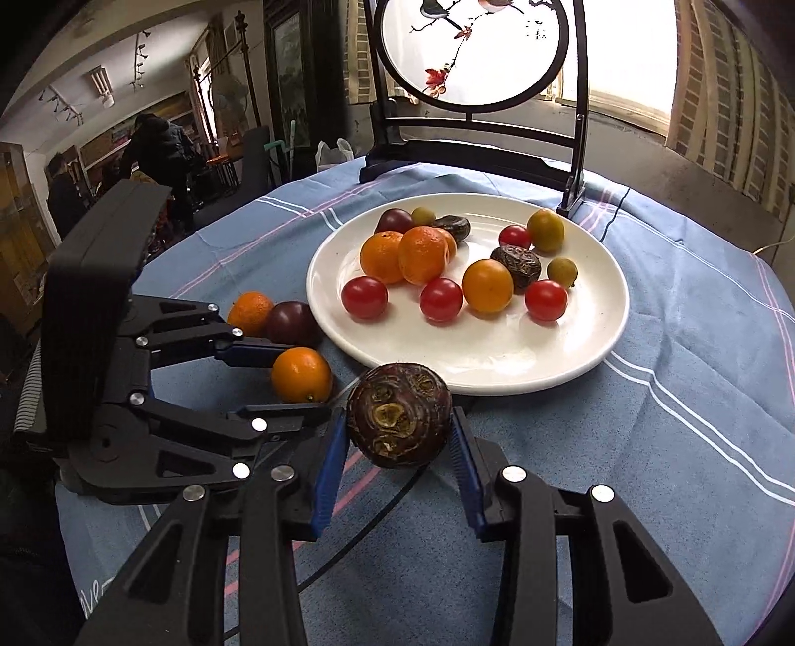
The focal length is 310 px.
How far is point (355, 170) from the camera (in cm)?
52.5
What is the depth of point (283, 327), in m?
0.197
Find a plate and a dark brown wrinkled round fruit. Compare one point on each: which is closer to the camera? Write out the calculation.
Plate: pixel (503, 353), depth ≈ 19.1 cm
Dark brown wrinkled round fruit: pixel (401, 404), depth ≈ 11.1 cm
Compare the depths: 11.1 < 19.1
Closer to the camera: dark brown wrinkled round fruit
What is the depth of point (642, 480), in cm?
12.1
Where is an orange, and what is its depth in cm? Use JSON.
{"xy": [302, 377], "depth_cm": 16.6}
